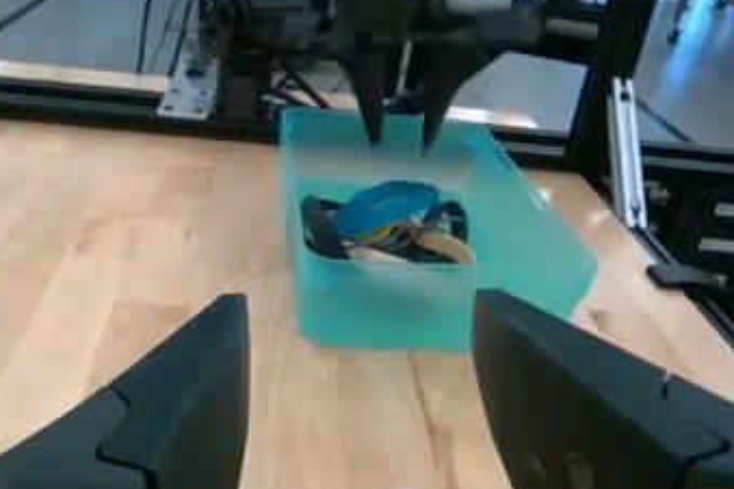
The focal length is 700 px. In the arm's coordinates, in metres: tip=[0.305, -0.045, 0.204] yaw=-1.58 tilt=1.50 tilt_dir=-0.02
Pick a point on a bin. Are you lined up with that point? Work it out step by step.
Bin: pixel (427, 304)
Where the gripper would land, going straight down: below the picture
Gap right in the picture: about 0.091 m
Gap up in the picture: about 0.265 m
Picture right, in the arm's axes = (cos(yaw), sin(yaw)) = (cos(-1.58), sin(-1.58)) = (-0.009, -1.000)
Picture up, in the arm's axes = (-sin(yaw), cos(yaw)) = (1.000, -0.009)
Move = gap right * picture right + gap up * picture up = 0.091 * (-0.009, -1.000) + 0.265 * (1.000, -0.009) = (0.264, -0.093) m
Target = tip + move = (0.305, -0.045) + (0.264, -0.093) = (0.569, -0.138) m
Length of the move = sqrt(0.264^2 + (-0.093)^2) = 0.280 m
Lined up (within 0.02 m)? 0.280 >= 0.02, so no
